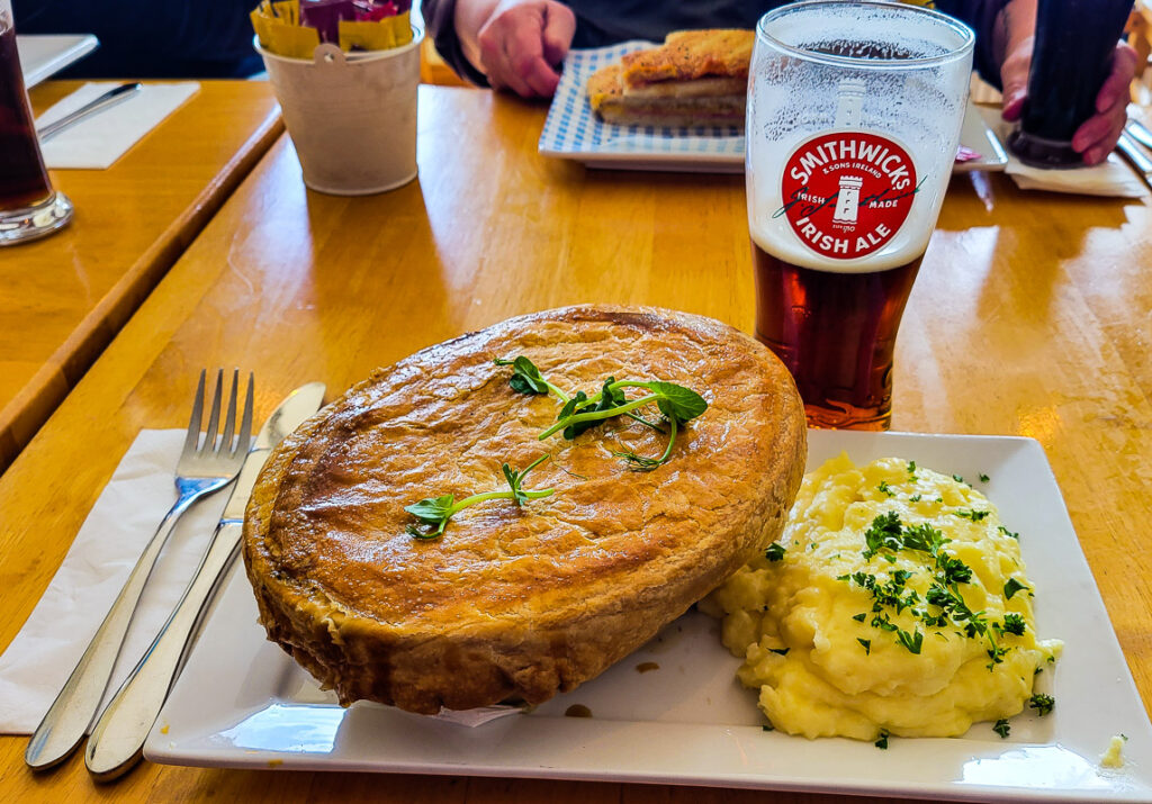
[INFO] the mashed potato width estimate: 3.9 inches
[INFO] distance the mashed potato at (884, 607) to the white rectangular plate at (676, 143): 16.9 inches
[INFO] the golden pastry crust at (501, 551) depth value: 15.6 inches
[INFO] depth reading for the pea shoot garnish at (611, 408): 17.1 inches
